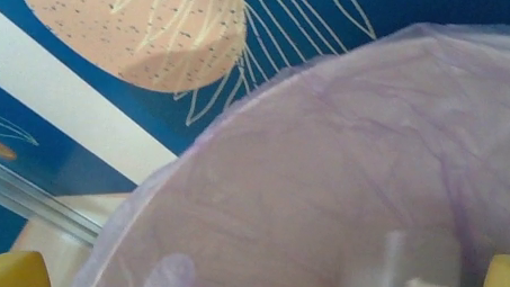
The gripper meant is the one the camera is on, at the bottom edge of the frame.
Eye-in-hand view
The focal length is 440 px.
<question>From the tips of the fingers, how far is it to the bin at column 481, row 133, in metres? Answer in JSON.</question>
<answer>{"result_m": 0.159}</answer>
